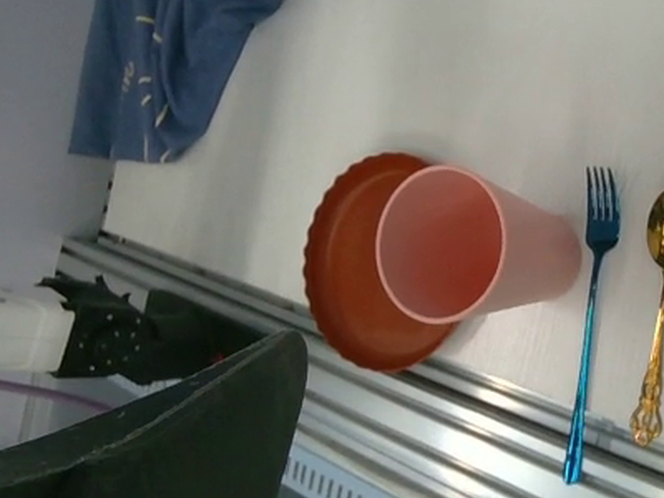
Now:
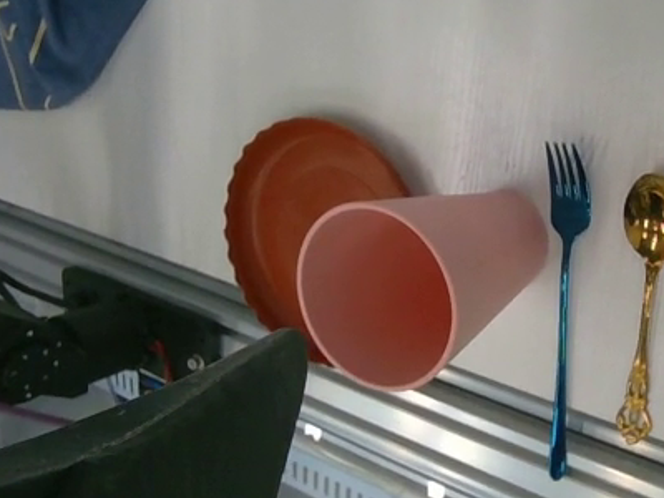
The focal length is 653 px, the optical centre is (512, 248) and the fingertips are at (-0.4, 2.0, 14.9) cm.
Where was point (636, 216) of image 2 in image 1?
[657, 223]
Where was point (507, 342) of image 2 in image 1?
[537, 351]
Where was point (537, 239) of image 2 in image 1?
[572, 254]
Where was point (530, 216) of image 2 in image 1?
[568, 234]
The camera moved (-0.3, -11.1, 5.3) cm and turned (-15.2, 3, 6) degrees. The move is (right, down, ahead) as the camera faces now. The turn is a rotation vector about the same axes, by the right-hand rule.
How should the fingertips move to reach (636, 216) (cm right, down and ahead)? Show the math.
Same point in image 1: (657, 223)
Lens distortion: small
Without the rotation = (657, 223) rotated by (15.2, -3, -6) degrees = (615, 31)
Parallax in y = 31 - 216 = -185 px
Pixels from centre = 31 - 248 = -217 px
Depth = (focal length · move down - pixels from centre · move ahead) / parallax = (653 · (-11.1) - (-217) · 5.3) / (-185) = (-7248.3 - (-1150.1)) / (-185) = -6098.2 / (-185) = 33.0 cm
Right of the camera = (x - centre x) · depth / focal length = (636 - 512) · 33.0 / 653 = 6.3 cm
Down from the camera = (y - centre y) · depth / focal length = (216 - 248) · 33.0 / 653 = -1.6 cm
Offset = (right, down, depth) - fingertips = (6.3, -1.6, 33.0) - (-0.4, 2.0, 14.9) = (6.7, -3.6, 18.1) cm
Would the fingertips close on that exact spot? no
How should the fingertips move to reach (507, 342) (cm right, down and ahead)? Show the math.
Same point in image 1: (537, 351)
Lens distortion: small
Without the rotation = (537, 351) rotated by (15.2, -3, -6) degrees = (504, 176)
Parallax in y = 176 - 342 = -166 px
Pixels from centre = 176 - 248 = -72 px
Depth = (focal length · move down - pixels from centre · move ahead) / parallax = (653 · (-11.1) - (-72) · 5.3) / (-166) = (-7248.3 - (-381.6)) / (-166) = -6866.7 / (-166) = 41.4 cm
Right of the camera = (x - centre x) · depth / focal length = (507 - 512) · 41.4 / 653 = -0.3 cm
Down from the camera = (y - centre y) · depth / focal length = (342 - 248) · 41.4 / 653 = 6.0 cm
Offset = (right, down, depth) - fingertips = (-0.3, 6.0, 41.4) - (-0.4, 2.0, 14.9) = (0.1, 4.0, 26.5) cm
Would the fingertips close on that exact spot? no
